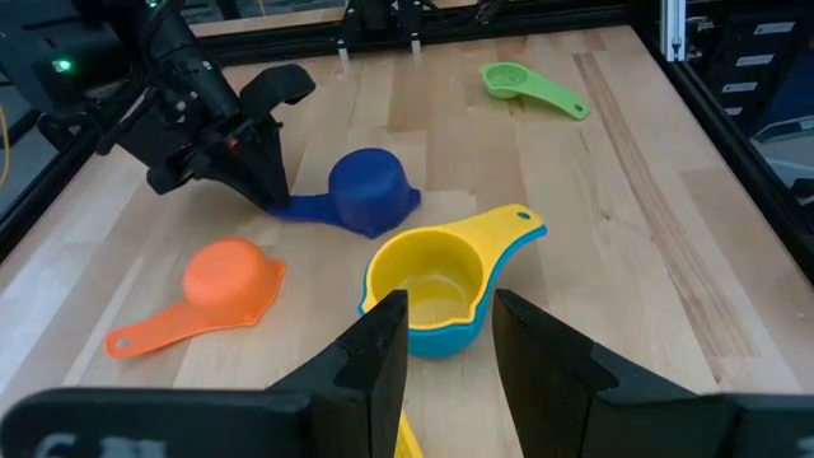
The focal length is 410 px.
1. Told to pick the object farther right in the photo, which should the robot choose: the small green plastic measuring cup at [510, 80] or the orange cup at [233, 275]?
The small green plastic measuring cup.
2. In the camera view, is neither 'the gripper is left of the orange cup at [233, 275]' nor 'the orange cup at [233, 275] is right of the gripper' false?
No.
